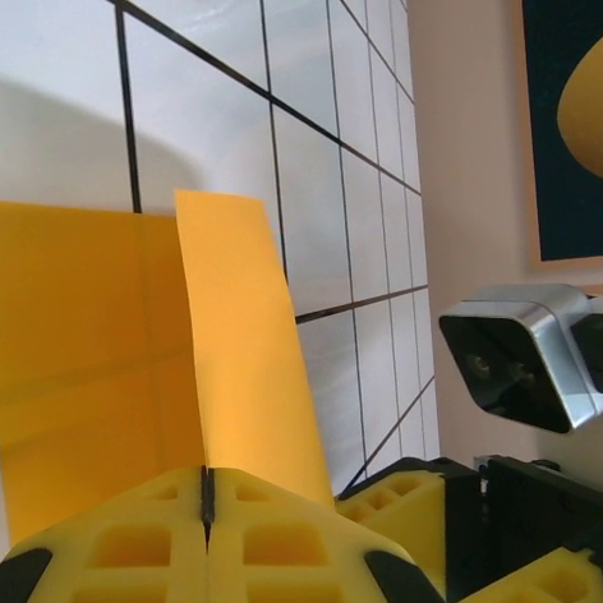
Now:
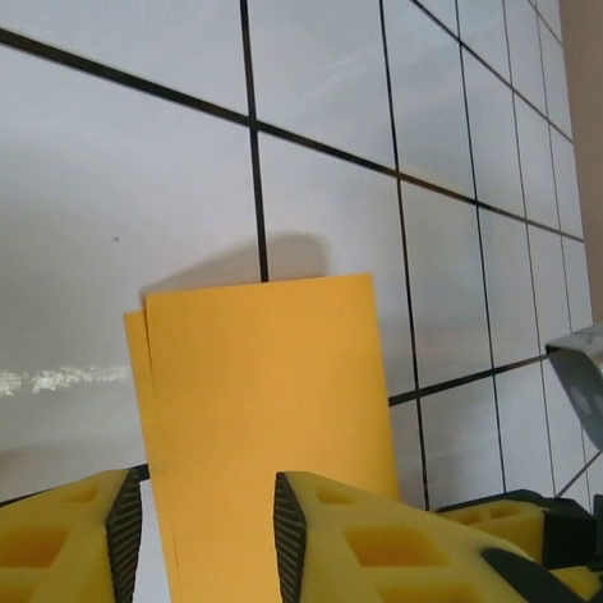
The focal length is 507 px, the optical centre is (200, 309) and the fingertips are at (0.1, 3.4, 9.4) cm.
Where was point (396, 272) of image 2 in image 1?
[269, 200]
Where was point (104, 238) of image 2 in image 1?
out of view
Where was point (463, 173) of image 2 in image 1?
[327, 109]
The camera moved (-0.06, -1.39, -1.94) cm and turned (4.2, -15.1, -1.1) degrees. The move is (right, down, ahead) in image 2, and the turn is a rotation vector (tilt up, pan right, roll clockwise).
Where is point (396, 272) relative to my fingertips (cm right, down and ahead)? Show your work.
Match in image 1: (269, 200)
Lens distortion: small
Corrected for the turn = (269, 200) rotated by (-4.2, 15.1, 1.1) degrees = (414, 235)
Parallax in y = 235 - 272 = -37 px
Pixels from centre = 235 - 309 = -74 px
Depth = (focal length × move down - pixels from centre × move ahead) / parallax = (507 × (-1.39) - (-74) × (-1.94)) / (-37) = (-704.73 - 143.56) / (-37) = -848.29 / (-37) = 22.9 cm
Right of the camera = (x - centre x) × depth / focal length = (396 - 200) × 22.9 / 507 = 8.9 cm
Down from the camera = (y - centre y) × depth / focal length = (272 - 309) × 22.9 / 507 = -1.7 cm
Offset = (right, down, depth) - fingertips = (8.9, -1.7, 22.9) - (0.1, 3.4, 9.4) = (8.8, -5.1, 13.5) cm
Between the fingers? no
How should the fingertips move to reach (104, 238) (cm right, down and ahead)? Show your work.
Match in image 1: out of view, so can't triangulate
Depth ≈ 12.2 cm
Right of the camera = (x - centre x) × depth / focal length = (104 - 200) × 12.2 / 507 = -2.3 cm
Down from the camera = (y - centre y) × depth / focal length = (238 - 309) × 12.2 / 507 = -1.7 cm
Offset = (right, down, depth) - fingertips = (-2.3, -1.7, 12.2) - (0.1, 3.4, 9.4) = (-2.4, -5.1, 2.8) cm
Between the fingers? no
